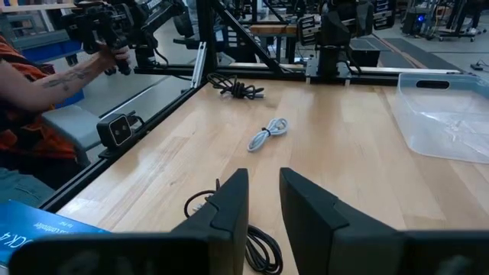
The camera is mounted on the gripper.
> pointing at the blue box near (x=27, y=224): required horizontal and vertical move
A) 20 centimetres left, then 9 centimetres up
B) 20 centimetres right, then 9 centimetres up
C) 20 centimetres left, then 9 centimetres down
D) 20 centimetres right, then 9 centimetres down
C
> what depth is the blue box near (x=27, y=224) at
A) 34 centimetres
B) 22 centimetres
B
